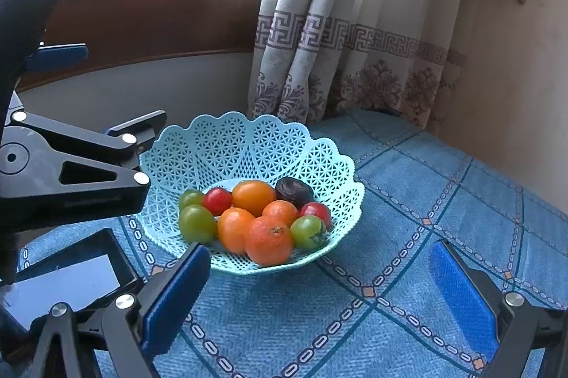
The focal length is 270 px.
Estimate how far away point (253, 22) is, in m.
0.37
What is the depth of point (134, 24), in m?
0.24
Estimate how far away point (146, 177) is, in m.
0.10
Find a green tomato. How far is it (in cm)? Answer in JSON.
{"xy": [197, 223], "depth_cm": 19.9}
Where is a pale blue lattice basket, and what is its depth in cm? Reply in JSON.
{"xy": [227, 150], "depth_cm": 30.8}
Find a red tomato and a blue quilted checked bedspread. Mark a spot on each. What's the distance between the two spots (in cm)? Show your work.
Red tomato: pixel (318, 209), depth ≈ 23.2 cm
Blue quilted checked bedspread: pixel (342, 351), depth ≈ 16.4 cm
Gap in the image plane ≈ 9.9 cm
Depth gap = 23.2 − 16.4 = 6.8 cm
Total distance = √(gap in the image plane² + depth gap²) = √(9.9² + 6.8²) = 12.0 cm
